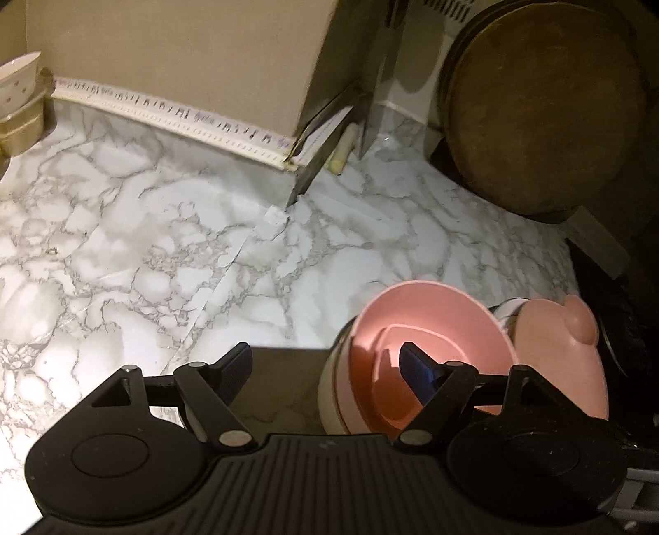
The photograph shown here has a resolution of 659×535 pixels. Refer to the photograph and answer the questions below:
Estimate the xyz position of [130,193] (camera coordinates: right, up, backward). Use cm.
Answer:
(-19.9, 8.1, -25.8)

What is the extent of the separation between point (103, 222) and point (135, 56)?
0.572ft

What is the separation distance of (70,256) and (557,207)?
690mm

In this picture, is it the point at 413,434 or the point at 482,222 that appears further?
the point at 482,222

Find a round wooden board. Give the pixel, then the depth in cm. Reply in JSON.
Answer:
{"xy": [544, 107], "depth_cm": 28.9}

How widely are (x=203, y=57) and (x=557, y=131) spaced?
0.450 m

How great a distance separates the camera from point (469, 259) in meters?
0.352

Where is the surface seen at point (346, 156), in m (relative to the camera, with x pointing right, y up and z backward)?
(0.025, 0.149, -0.370)

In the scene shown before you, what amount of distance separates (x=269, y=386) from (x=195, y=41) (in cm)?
28.9

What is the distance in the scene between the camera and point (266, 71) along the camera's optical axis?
20.4 centimetres

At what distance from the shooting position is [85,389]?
6.17 inches

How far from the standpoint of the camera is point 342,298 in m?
0.266

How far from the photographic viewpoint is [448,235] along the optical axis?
0.364 metres

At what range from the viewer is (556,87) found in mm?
258

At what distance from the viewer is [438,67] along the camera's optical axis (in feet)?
1.129

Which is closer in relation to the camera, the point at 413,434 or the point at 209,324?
the point at 413,434

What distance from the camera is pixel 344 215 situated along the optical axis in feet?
1.062

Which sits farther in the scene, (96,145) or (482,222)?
(482,222)

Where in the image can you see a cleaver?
[325,148]
